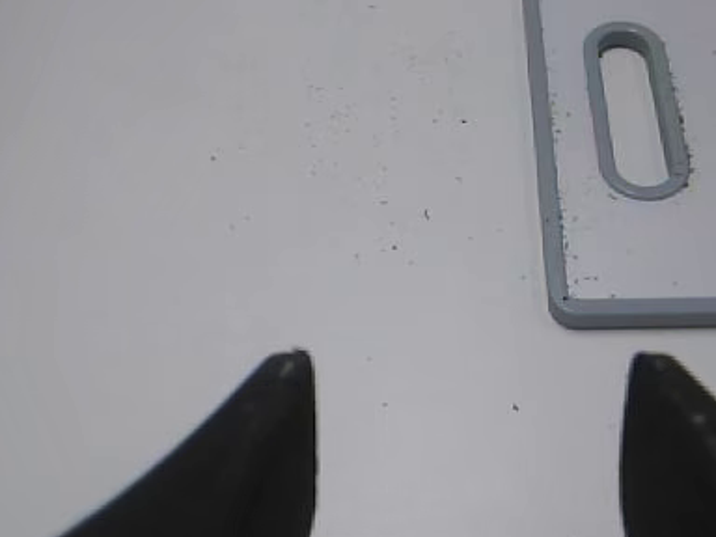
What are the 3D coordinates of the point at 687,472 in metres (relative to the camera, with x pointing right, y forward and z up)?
(0.033, 0.091, -0.020)

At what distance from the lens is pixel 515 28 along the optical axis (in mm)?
462

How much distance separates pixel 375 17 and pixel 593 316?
210 mm

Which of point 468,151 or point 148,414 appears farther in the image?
point 468,151

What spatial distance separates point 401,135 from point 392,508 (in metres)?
0.175

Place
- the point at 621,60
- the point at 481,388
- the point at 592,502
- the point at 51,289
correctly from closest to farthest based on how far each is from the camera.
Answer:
the point at 592,502
the point at 481,388
the point at 51,289
the point at 621,60

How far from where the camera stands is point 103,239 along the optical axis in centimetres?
41.8

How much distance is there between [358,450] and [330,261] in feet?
0.278

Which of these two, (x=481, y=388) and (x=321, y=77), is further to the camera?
(x=321, y=77)

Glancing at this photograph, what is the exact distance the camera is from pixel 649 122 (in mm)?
418

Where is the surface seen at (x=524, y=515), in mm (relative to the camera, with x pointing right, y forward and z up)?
(60, 331, -87)

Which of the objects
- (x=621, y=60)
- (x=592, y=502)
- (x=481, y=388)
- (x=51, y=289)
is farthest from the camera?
(x=621, y=60)

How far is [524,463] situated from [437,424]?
36mm

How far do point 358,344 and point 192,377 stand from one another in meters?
0.066

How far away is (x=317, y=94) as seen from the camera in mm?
452

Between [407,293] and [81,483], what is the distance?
140 millimetres

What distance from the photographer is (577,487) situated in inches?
13.15

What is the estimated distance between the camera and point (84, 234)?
0.421m

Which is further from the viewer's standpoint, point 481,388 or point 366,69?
point 366,69

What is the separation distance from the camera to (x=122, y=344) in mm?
389

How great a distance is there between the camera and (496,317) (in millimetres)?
374

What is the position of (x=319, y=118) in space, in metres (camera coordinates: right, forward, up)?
(-0.019, 0.443, 0.073)

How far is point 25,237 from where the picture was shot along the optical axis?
423mm
